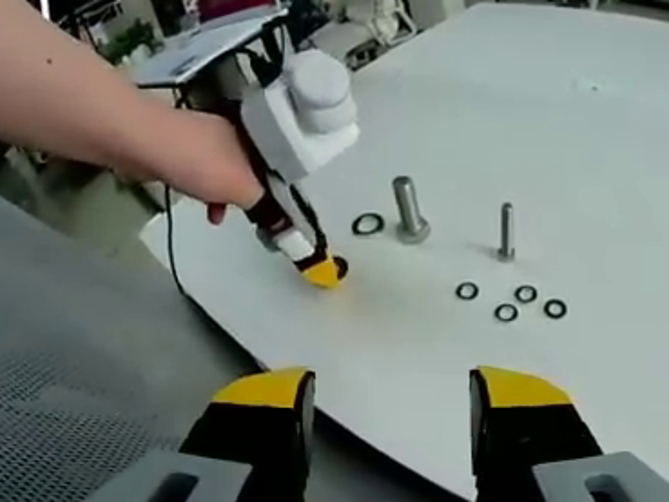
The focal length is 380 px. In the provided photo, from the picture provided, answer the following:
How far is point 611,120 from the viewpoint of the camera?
15.39 inches

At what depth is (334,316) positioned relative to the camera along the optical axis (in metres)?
0.330

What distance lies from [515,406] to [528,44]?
2.689 feet

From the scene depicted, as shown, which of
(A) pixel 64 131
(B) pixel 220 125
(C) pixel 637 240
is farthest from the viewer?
(C) pixel 637 240

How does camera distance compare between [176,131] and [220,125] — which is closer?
[176,131]

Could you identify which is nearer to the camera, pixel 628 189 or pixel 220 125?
pixel 220 125

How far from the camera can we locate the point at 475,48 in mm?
686

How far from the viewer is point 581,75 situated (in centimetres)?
49.6

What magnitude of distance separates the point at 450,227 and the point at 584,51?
1.834 feet

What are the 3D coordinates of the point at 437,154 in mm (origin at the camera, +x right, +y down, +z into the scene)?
(128, -119, 451)

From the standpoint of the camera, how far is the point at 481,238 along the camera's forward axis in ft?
1.107

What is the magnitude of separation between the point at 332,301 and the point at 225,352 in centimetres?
11.7

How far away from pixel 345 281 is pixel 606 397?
0.245 m

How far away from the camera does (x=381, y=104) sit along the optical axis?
0.598 meters

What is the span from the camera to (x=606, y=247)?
0.278 meters

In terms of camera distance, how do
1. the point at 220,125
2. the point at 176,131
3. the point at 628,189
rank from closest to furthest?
1. the point at 176,131
2. the point at 220,125
3. the point at 628,189

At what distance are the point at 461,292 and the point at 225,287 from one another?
0.792 ft

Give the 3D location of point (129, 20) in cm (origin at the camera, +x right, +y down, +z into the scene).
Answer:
(-271.4, -276.0, 365.0)

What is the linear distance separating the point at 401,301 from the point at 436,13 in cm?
369.2

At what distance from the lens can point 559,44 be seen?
1.989 ft

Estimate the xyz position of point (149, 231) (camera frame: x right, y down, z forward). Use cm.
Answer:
(-28.3, -2.3, 53.1)

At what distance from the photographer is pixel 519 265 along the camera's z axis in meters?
0.302

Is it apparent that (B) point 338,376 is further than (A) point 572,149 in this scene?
No
